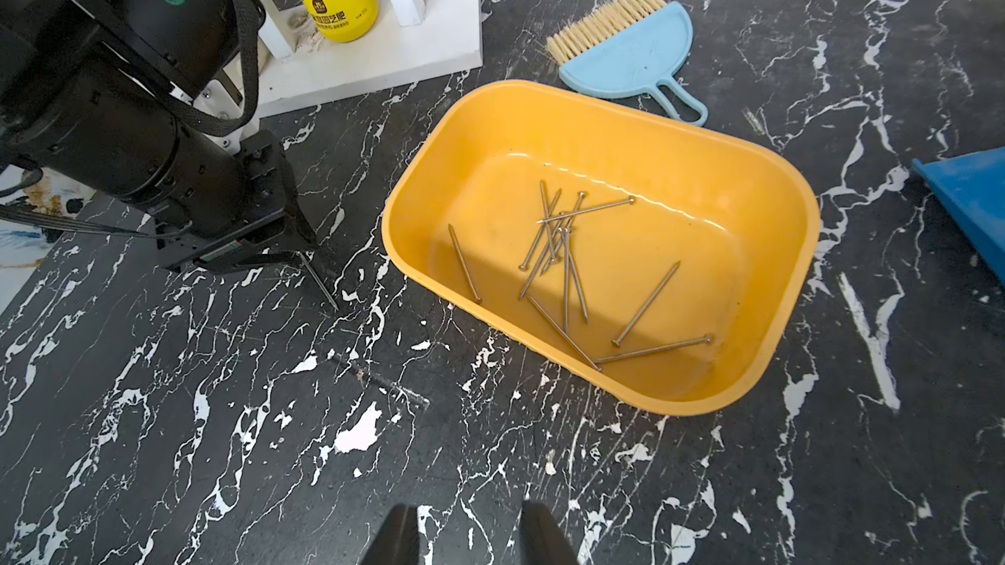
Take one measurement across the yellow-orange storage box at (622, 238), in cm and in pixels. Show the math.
True span ≈ 24.9 cm
Edges: (426, 140), (787, 321)
Apparent span = √((787 − 426)² + (321 − 140)²) = 404 px
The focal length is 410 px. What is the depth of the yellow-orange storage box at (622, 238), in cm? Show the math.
Depth = focal length × true span ÷ apparent span = 410 × 24.9 ÷ 404 = 25.3 cm
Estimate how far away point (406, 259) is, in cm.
28.9
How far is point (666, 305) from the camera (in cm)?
28.1
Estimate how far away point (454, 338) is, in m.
0.31
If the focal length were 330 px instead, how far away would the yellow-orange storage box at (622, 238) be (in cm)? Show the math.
Depth = focal length × true span ÷ apparent span = 330 × 24.9 ÷ 404 = 20.3 cm
